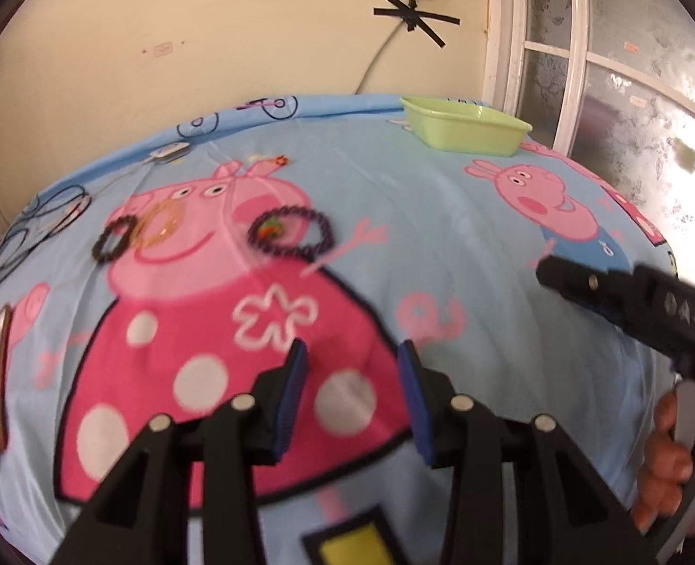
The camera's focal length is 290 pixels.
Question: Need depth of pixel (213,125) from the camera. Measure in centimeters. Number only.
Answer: 40.2

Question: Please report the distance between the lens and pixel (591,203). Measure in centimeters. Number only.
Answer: 24.7

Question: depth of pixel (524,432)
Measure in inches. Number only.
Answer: 2.6

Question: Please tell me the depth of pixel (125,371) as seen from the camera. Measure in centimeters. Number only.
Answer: 11.2

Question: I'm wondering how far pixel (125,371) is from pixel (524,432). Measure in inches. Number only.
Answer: 6.9

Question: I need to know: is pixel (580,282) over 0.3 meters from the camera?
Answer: no

